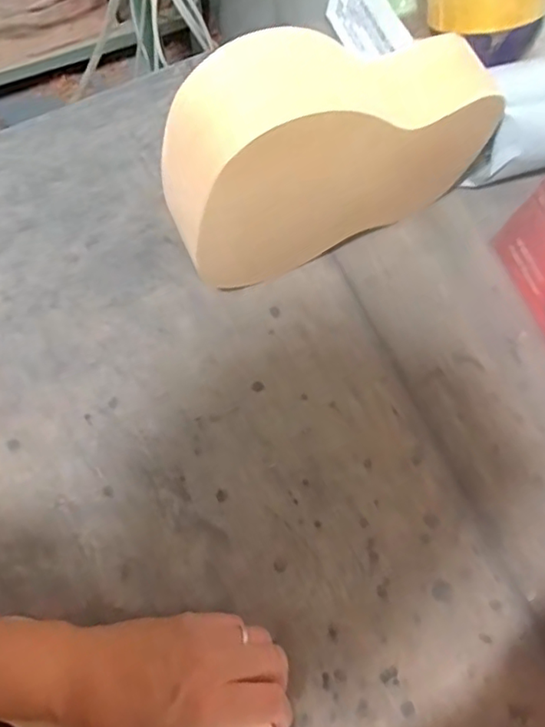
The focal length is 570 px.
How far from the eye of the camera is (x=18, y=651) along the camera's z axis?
1.129 feet

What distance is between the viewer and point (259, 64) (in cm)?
36.5

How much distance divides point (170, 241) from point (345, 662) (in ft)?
1.304

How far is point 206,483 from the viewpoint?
0.488 meters

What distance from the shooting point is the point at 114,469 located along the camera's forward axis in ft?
1.613

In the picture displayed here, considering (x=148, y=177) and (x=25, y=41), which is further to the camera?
(x=25, y=41)

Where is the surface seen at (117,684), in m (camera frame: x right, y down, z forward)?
(-0.095, 0.196, 0.348)

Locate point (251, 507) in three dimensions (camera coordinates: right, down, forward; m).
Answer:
(-0.018, 0.122, 0.483)

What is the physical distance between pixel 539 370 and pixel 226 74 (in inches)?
14.30

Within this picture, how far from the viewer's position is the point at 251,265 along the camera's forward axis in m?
0.488

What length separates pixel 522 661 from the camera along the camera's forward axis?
1.474 ft

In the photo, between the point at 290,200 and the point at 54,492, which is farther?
the point at 54,492

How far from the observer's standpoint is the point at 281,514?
0.481 meters

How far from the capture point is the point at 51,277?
1.776ft

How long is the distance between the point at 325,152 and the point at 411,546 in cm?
31.6

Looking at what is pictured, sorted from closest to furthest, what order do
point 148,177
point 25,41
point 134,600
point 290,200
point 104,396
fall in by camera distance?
point 290,200 → point 134,600 → point 104,396 → point 148,177 → point 25,41

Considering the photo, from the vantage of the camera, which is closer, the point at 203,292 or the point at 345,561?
the point at 345,561

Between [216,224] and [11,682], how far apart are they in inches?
12.42

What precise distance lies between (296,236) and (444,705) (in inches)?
15.28

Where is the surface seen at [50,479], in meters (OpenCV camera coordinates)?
(-0.191, 0.100, 0.489)

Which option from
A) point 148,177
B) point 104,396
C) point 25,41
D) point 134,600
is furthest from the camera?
point 25,41

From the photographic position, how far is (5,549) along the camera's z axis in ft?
1.540

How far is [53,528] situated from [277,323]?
0.860 feet
